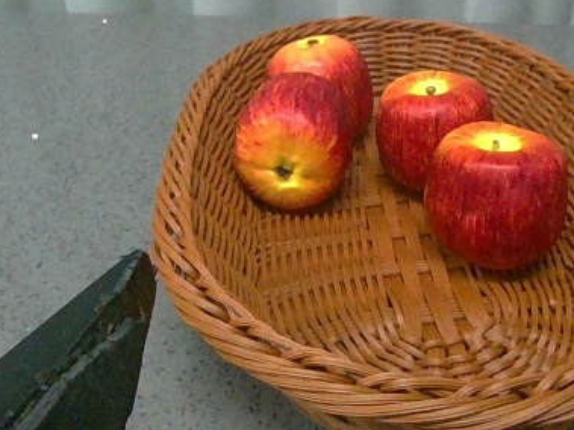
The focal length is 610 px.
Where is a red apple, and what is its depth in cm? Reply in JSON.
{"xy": [497, 191], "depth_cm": 27.2}
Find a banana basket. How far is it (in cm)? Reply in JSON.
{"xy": [439, 362], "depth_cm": 25.6}
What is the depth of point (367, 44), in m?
0.46
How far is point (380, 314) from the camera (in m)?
0.28
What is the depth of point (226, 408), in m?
0.24
